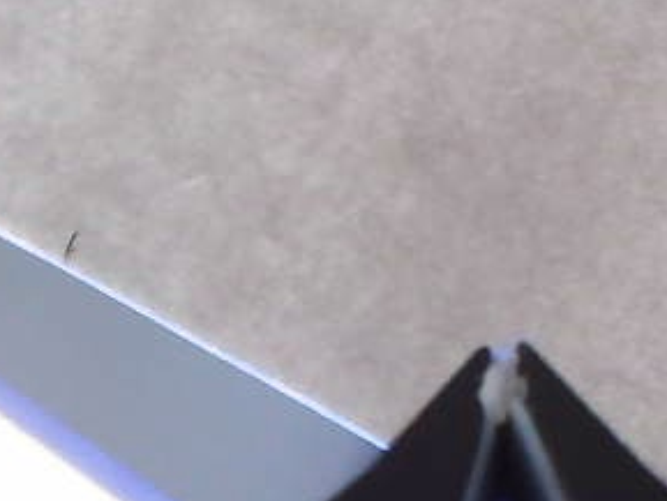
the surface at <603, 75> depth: 27.3 centimeters.
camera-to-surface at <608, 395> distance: 25.9 centimeters.
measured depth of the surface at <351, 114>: 31.6 centimeters.
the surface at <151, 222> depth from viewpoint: 35.0 centimeters.
